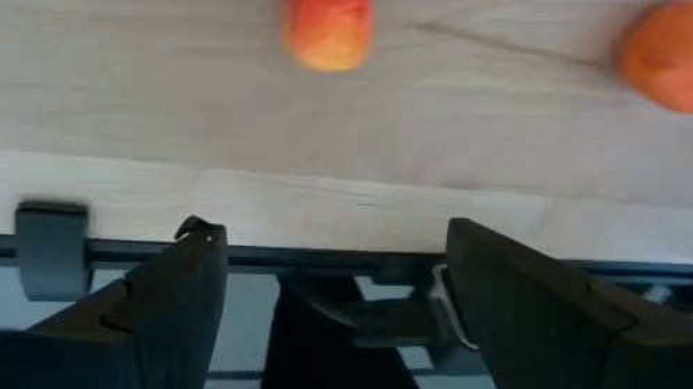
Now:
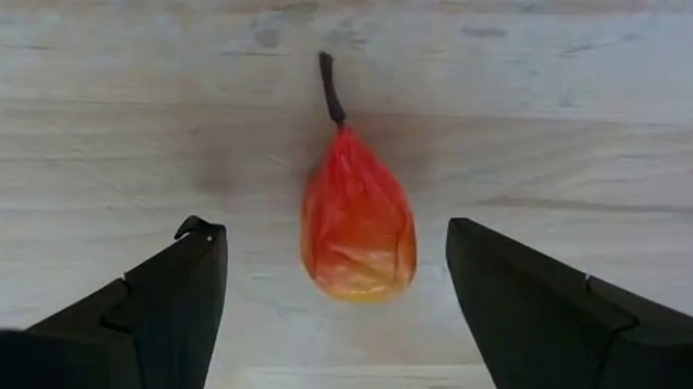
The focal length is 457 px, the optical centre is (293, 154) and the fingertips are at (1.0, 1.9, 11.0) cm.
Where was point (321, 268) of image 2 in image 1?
[297, 33]
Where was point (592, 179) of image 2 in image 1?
[497, 17]
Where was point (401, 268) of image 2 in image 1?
[358, 35]
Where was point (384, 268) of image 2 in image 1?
[347, 36]
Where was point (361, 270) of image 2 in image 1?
[329, 33]
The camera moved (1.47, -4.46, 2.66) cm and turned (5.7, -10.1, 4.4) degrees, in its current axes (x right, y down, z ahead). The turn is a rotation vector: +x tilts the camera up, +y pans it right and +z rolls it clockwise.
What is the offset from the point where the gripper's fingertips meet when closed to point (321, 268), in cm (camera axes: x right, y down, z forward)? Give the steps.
In image 1: (297, 33)
Lens distortion: small
Corrected for the turn = (297, 33) rotated by (-5.7, 10.1, -4.4) degrees = (370, 76)
Shift in y = 76 − 268 = -192 px
Pixels from centre = 76 − 154 = -78 px
Depth = (focal length × move down − pixels from centre × move ahead) ÷ shift = (457 × (-4.46) − (-78) × 2.66) ÷ (-192) = (-2038.22 − (-207.48)) ÷ (-192) = -1830.74 ÷ (-192) = 9.5 cm
Right of the camera = (x − centre x) × depth ÷ focal length = (321 − 293) × 9.5 ÷ 457 = 0.6 cm
Down from the camera = (y − centre y) × depth ÷ focal length = (268 − 154) × 9.5 ÷ 457 = 2.4 cm
From the fingertips = (right, down, depth) − fingertips = (0.6, 2.4, 9.5) − (1.0, 1.9, 11.0) = (-0.4, 0.5, -1.5) cm
If I closed now, would that point be between the fingertips? yes
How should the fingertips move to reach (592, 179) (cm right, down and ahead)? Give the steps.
In image 1: (497, 17)
Lens distortion: small
Corrected for the turn = (497, 17) rotated by (-5.7, 10.1, -4.4) degrees = (585, 35)
Shift in y = 35 − 179 = -144 px
Pixels from centre = 35 − 154 = -119 px
Depth = (focal length × move down − pixels from centre × move ahead) ÷ shift = (457 × (-4.46) − (-119) × 2.66) ÷ (-144) = (-2038.22 − (-316.54)) ÷ (-144) = -1721.68 ÷ (-144) = 12.0 cm
Right of the camera = (x − centre x) × depth ÷ focal length = (592 − 293) × 12.0 ÷ 457 = 7.9 cm
Down from the camera = (y − centre y) × depth ÷ focal length = (179 − 154) × 12.0 ÷ 457 = 0.7 cm
From the fingertips = (right, down, depth) − fingertips = (7.9, 0.7, 12.0) − (1.0, 1.9, 11.0) = (6.9, -1.2, 1.0) cm
If I closed now, would that point be between the fingertips? no
